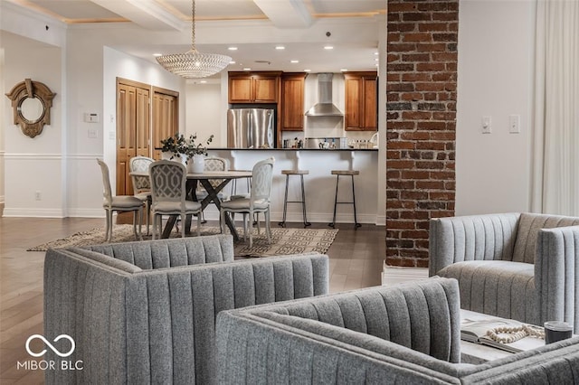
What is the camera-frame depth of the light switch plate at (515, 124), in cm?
450.4
